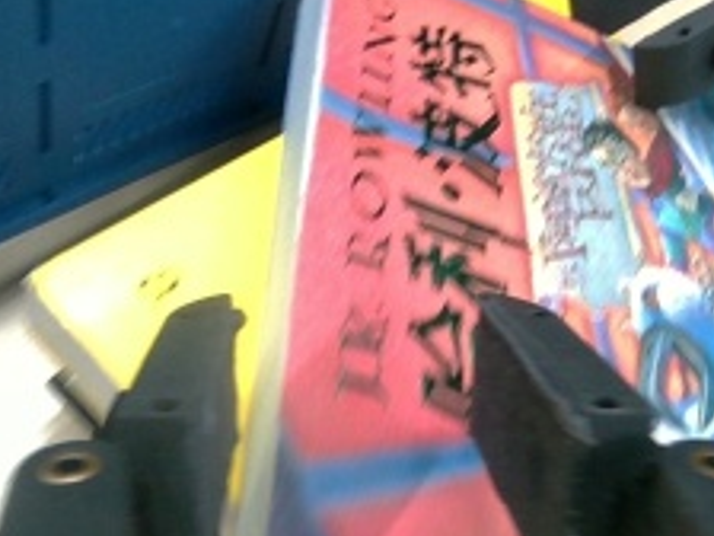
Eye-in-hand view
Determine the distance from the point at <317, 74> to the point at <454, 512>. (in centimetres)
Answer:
9.6
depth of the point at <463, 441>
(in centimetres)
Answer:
11.4
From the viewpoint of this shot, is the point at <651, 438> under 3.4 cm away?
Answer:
nope
